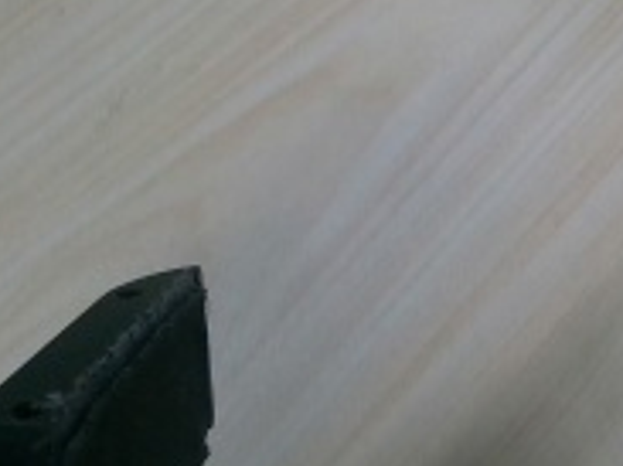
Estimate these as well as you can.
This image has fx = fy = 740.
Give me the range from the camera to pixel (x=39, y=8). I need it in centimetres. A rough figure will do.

Approximately 20 cm

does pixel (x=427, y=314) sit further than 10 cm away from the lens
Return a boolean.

True

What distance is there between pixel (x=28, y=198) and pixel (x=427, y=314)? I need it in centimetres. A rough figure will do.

Approximately 9 cm

